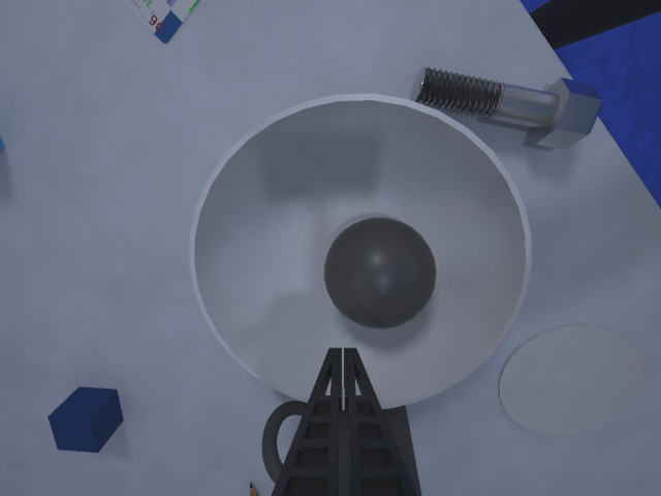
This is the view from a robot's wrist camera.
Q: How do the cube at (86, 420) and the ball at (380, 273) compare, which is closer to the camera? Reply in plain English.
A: The ball is closer to the camera.
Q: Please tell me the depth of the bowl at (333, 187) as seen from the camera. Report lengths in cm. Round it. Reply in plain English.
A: Looks like 24 centimetres.
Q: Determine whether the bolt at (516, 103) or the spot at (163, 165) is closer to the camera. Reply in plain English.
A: The bolt at (516, 103) is closer to the camera.
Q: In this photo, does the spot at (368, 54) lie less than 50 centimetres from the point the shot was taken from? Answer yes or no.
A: yes
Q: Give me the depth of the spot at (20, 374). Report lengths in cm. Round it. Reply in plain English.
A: Estimated at 31 centimetres.
